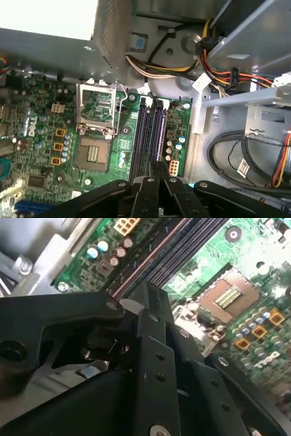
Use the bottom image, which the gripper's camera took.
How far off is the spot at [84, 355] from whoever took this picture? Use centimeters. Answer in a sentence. The spot at [84, 355] sits about 10.7 cm away.
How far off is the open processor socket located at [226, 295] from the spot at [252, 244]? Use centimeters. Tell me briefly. Straight line: 4.6 cm.
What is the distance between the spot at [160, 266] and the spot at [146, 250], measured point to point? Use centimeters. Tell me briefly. ~2.9 cm
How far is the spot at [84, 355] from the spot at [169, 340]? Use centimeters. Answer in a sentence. They're about 3.5 cm apart.
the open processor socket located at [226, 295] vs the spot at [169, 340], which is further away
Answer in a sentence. The open processor socket located at [226, 295] is further away.
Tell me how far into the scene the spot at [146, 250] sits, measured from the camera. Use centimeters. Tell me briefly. 19.0 cm or so.
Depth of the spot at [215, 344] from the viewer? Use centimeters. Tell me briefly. Roughly 26.2 cm.
